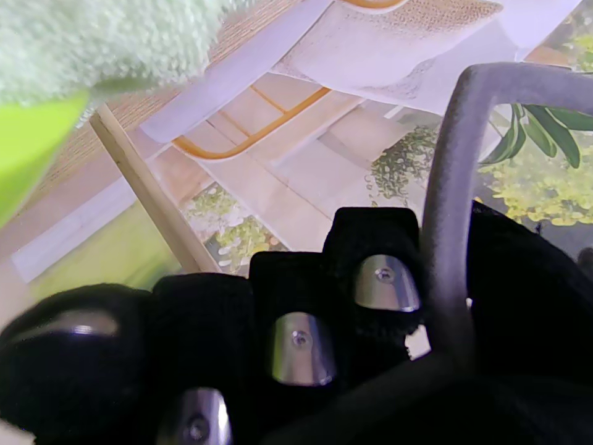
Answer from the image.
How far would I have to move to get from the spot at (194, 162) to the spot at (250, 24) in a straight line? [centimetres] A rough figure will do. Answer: 16 cm.
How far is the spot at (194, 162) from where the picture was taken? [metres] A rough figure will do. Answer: 0.37 m.
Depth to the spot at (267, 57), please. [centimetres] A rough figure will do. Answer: 43 cm.
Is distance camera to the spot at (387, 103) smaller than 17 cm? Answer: No.
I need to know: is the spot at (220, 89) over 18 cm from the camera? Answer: Yes.
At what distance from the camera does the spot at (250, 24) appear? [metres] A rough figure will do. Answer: 0.36 m.
